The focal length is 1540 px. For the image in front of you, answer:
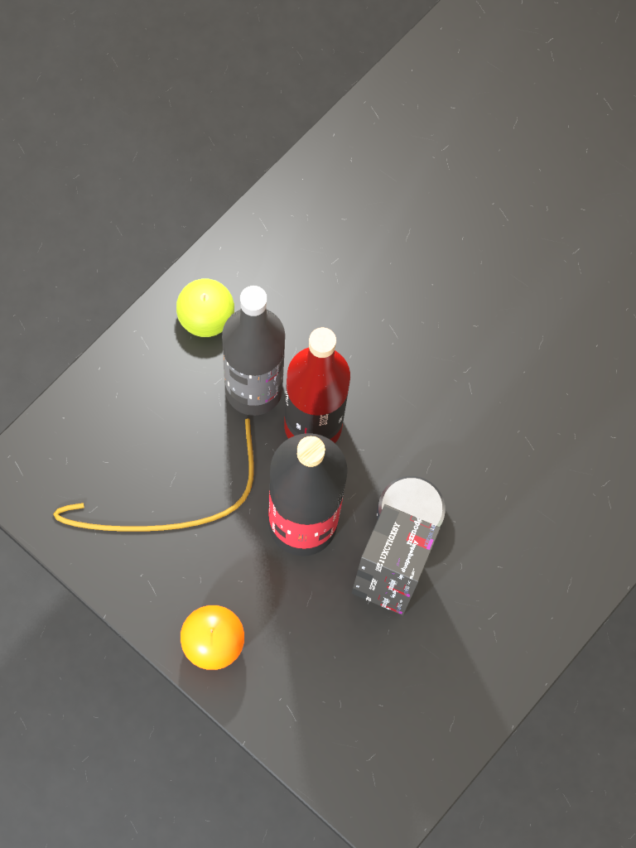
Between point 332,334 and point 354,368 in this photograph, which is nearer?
point 332,334

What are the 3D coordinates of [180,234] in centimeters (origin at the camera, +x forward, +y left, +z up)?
(284.0, 25.2, 34.8)

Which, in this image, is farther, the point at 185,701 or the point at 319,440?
the point at 185,701

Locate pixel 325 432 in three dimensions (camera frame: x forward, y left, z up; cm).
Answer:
(193.4, -1.0, -1.1)

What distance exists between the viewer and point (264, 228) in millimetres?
2104

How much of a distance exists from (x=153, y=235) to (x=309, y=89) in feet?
1.391

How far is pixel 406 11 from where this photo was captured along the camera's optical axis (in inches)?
118.50

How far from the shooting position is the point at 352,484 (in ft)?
6.541

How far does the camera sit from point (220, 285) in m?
2.013

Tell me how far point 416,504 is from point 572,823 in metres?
0.853

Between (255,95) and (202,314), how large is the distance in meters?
1.064

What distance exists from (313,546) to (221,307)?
33.5cm

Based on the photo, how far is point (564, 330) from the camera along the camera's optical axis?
2073 millimetres

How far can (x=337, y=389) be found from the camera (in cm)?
182.1

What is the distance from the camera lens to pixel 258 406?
6.513ft

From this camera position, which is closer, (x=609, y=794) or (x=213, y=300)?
(x=213, y=300)

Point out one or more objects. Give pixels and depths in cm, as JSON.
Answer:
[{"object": "bottle", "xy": [253, 355], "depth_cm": 183.0}]

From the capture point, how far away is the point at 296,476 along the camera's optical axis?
1713 millimetres
